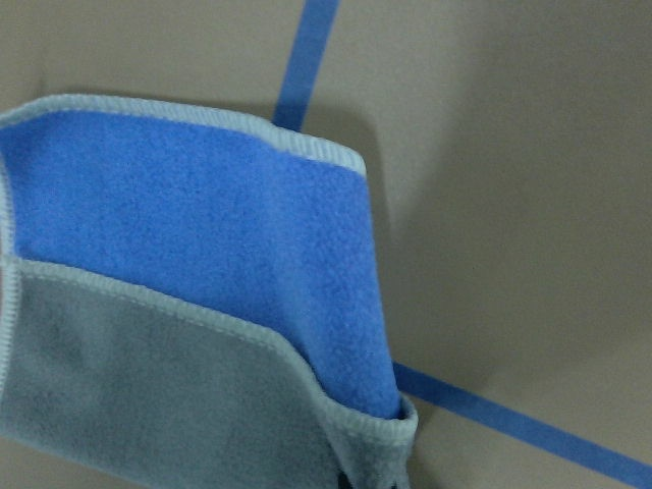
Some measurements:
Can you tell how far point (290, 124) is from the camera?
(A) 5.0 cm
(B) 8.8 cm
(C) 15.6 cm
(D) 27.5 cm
C
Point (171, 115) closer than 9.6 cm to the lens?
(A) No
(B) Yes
A
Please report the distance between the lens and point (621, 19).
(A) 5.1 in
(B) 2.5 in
A
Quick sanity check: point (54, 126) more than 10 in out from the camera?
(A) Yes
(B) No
B
